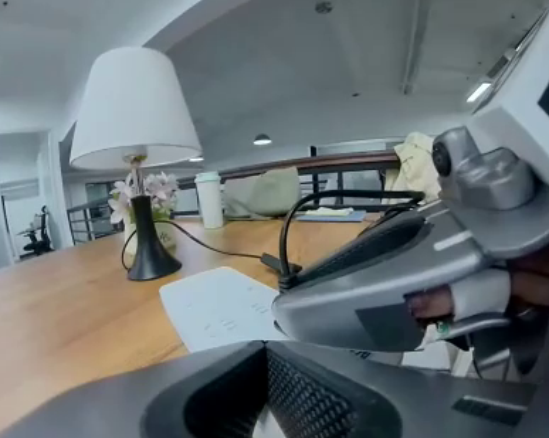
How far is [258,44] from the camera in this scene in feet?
9.432

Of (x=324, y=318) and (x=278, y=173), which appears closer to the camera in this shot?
(x=324, y=318)

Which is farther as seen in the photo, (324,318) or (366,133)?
(366,133)

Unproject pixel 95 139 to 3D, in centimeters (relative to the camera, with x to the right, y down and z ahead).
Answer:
(-22.2, -10.4, 21.4)

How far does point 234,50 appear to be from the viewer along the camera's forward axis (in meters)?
2.943

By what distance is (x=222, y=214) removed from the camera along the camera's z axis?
726 millimetres

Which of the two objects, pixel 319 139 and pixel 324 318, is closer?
pixel 324 318

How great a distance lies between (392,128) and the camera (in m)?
4.871

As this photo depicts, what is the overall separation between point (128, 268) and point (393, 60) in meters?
4.952

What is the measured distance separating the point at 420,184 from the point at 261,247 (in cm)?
62.6

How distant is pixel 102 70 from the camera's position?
222mm

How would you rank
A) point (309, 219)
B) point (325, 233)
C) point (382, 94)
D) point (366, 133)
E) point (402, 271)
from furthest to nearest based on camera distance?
1. point (366, 133)
2. point (382, 94)
3. point (309, 219)
4. point (325, 233)
5. point (402, 271)

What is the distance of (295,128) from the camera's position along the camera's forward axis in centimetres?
556.5

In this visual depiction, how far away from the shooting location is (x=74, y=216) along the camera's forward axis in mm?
3111

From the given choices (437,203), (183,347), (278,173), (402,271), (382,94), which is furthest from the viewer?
(382,94)

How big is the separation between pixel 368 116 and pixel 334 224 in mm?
5454

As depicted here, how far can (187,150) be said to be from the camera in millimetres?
358

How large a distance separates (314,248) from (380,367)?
1.112 feet

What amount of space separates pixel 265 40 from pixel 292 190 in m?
3.337

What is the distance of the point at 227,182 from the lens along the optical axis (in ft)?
3.001

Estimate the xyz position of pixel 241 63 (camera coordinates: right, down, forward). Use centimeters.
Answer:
(-54.7, -273.2, 329.9)

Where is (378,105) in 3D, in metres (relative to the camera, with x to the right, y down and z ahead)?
(2.509, -2.791, 4.671)

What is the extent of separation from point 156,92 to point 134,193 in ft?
0.540
